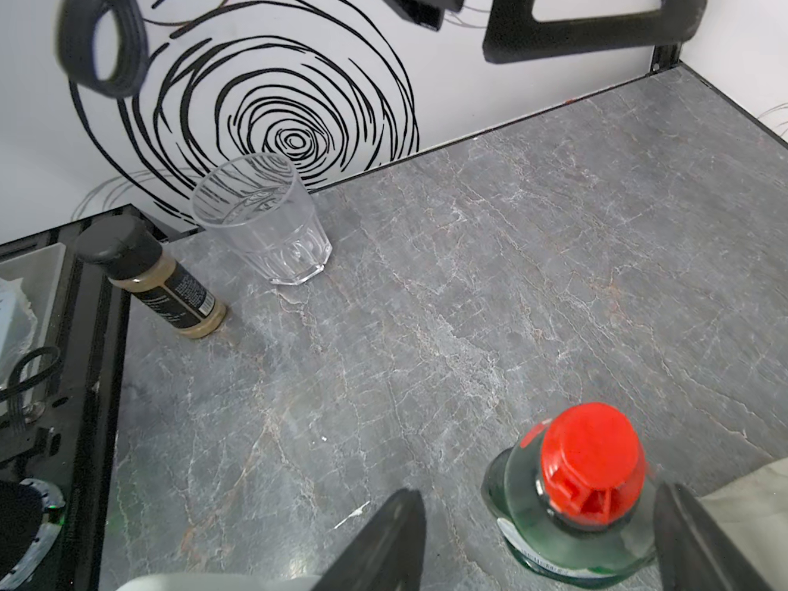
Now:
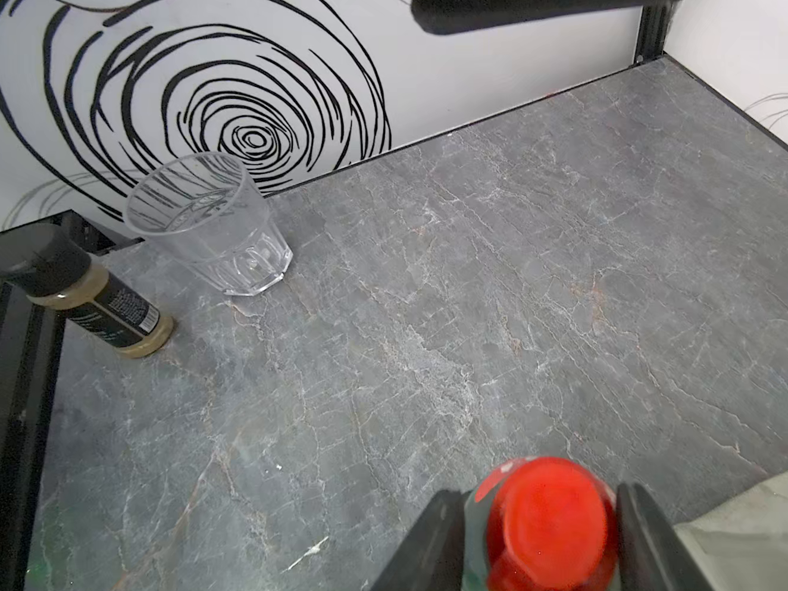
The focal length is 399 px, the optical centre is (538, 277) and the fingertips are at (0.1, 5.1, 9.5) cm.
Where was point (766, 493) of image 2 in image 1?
[770, 474]
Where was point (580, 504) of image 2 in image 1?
[618, 432]
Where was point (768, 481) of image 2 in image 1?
[773, 464]
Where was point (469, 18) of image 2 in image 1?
[526, 53]
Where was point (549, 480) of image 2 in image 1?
[593, 415]
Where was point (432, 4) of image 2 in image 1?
[499, 44]
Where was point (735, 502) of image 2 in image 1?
[741, 481]
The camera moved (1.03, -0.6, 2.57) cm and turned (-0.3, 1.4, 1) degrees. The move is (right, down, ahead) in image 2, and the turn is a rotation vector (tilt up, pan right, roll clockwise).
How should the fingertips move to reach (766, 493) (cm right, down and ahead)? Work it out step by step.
In image 1: (770, 474)
Lens distortion: small
With the camera's turn undone = (770, 474) rotated by (0.3, -1.4, -1) degrees = (760, 465)
Shift in y = 465 - 493 = -28 px
Pixels from centre = 465 - 277 = 188 px
Depth = (focal length * move down - pixels from centre * move ahead) / shift = (399 * (-0.6) - 188 * 2.57) / (-28) = (-239.4 - 483.16) / (-28) = -722.56 / (-28) = 25.8 cm
Right of the camera ≈ 14.8 cm
Down from the camera ≈ 13.0 cm
From the fingertips = (right, down, depth) - fingertips = (14.8, 13.0, 25.8) - (0.1, 5.1, 9.5) = (14.7, 7.9, 16.3) cm
Between the fingers? no
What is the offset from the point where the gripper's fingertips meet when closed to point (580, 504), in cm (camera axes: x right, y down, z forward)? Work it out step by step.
In image 1: (618, 432)
Lens distortion: small
With the camera's turn undone = (618, 432) rotated by (0.3, -1.4, -1) degrees = (610, 428)
Shift in y = 428 - 504 = -76 px
Pixels from centre = 428 - 277 = 151 px
Depth = (focal length * move down - pixels from centre * move ahead) / shift = (399 * (-0.6) - 151 * 2.57) / (-76) = (-239.4 - 388.07) / (-76) = -627.47 / (-76) = 8.3 cm
Right of the camera ≈ 0.9 cm
Down from the camera ≈ 4.4 cm
From the fingertips = (right, down, depth) - fingertips = (0.9, 4.4, 8.3) - (0.1, 5.1, 9.5) = (0.8, -0.7, -1.2) cm
Between the fingers? maybe
